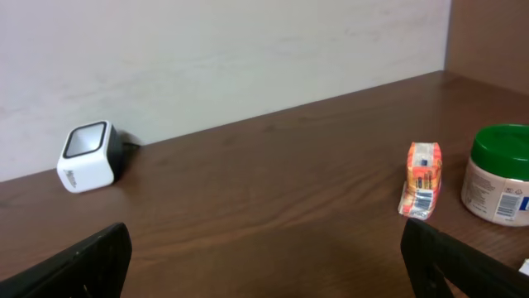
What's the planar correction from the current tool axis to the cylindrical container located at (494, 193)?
right: 227 millimetres, down: 77 millimetres
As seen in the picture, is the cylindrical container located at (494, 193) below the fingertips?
no
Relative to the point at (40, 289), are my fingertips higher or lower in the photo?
higher
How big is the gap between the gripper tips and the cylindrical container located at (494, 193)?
around 282 millimetres
